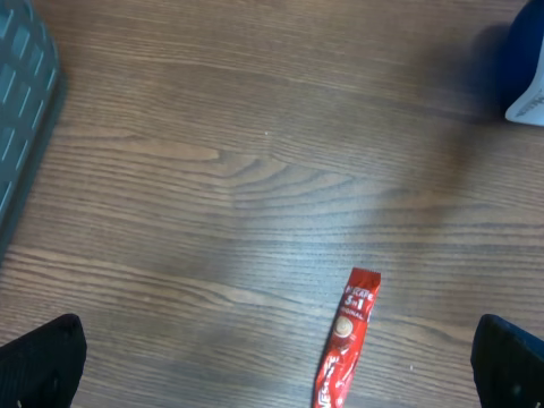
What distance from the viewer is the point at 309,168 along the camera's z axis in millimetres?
357

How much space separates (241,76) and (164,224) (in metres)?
0.17

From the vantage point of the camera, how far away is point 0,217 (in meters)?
0.28

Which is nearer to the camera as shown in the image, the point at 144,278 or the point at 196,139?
the point at 144,278

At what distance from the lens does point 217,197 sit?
13.59 inches

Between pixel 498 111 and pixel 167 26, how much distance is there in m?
0.36

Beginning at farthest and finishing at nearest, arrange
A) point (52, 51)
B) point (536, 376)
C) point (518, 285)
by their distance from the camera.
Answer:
point (518, 285)
point (52, 51)
point (536, 376)

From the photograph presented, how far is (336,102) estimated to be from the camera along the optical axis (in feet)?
1.23

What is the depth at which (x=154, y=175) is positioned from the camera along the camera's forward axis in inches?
13.65

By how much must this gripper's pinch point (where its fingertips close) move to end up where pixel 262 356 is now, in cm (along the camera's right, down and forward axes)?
(-0.8, 9.7, 22.0)

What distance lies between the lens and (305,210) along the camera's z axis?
1.139 ft

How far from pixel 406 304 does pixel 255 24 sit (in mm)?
320

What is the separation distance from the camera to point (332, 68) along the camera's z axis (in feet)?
1.26

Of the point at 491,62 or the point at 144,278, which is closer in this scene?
the point at 144,278

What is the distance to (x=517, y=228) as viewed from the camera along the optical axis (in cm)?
35.4

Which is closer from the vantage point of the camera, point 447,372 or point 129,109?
point 447,372

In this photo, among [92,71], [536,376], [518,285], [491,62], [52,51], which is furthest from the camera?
[491,62]

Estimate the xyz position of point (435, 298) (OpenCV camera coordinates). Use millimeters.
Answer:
(150, 87, 335)

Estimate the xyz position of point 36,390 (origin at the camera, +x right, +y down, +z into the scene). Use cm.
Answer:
(-5.1, 4.0, 7.9)

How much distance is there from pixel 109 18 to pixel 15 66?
154 mm

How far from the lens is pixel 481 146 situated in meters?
0.37

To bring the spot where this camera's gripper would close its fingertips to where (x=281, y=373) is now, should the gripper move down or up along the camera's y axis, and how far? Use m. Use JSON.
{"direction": "down", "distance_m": 0.111}

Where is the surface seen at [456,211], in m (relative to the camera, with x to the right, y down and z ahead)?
(0.179, 0.007, 0.355)

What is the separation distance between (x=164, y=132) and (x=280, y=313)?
0.665ft

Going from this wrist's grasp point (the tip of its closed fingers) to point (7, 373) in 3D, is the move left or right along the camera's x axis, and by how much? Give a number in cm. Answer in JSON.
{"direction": "left", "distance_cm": 4.9}

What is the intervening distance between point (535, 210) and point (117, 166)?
16.10 inches

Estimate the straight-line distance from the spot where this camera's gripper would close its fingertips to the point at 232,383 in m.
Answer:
0.25
